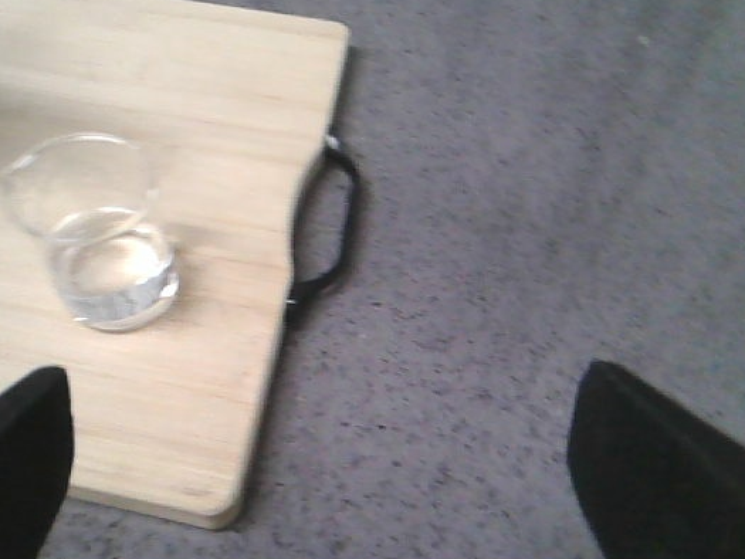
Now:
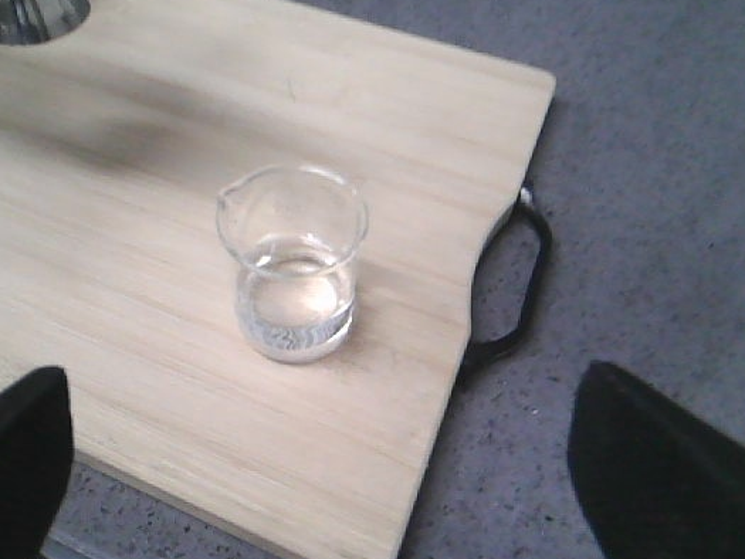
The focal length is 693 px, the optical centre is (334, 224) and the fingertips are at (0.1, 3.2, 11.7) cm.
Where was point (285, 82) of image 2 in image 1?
[85, 65]
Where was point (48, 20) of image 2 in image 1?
out of view
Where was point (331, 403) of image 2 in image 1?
[164, 360]
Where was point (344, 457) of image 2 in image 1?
[181, 407]
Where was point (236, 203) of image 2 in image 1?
[24, 183]
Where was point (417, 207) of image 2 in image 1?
[231, 167]
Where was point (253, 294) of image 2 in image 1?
[71, 272]
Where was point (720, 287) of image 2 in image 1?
[512, 197]
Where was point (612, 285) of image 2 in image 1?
[420, 212]
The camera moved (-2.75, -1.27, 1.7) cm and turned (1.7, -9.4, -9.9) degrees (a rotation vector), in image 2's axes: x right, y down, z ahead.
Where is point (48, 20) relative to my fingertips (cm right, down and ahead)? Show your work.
Same point in image 1: out of view, so can't triangulate
Depth by eye ≈ 24.9 cm
Right of the camera = (x - centre x) × depth / focal length = (48 - 334) × 24.9 / 693 = -10.3 cm
Down from the camera = (y - centre y) × depth / focal length = (20 - 224) × 24.9 / 693 = -7.3 cm
Offset = (right, down, depth) - fingertips = (-10.3, -7.3, 24.9) - (0.1, 3.2, 11.7) = (-10.4, -10.5, 13.2) cm
Between the fingers? no
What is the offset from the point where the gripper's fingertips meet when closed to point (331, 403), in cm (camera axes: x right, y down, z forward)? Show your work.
Same point in image 1: (164, 360)
Lens distortion: small
With the camera's turn undone = (164, 360) rotated by (-1.7, 9.4, 9.9) degrees = (258, 356)
Shift in x = 258 - 331 = -73 px
Pixels from centre = 258 - 334 = -76 px
Depth = (focal length × move right - pixels from centre × move ahead) / shift = (693 × (-2.75) - (-76) × 1.7) / (-73) = (-1905.75 - (-129.2)) / (-73) = -1776.55 / (-73) = 24.3 cm
Right of the camera = (x - centre x) × depth / focal length = (331 - 334) × 24.3 / 693 = -0.1 cm
Down from the camera = (y - centre y) × depth / focal length = (403 - 224) × 24.3 / 693 = 6.3 cm
Offset = (right, down, depth) - fingertips = (-0.1, 6.3, 24.3) - (0.1, 3.2, 11.7) = (-0.2, 3.1, 12.6) cm
Between the fingers? no
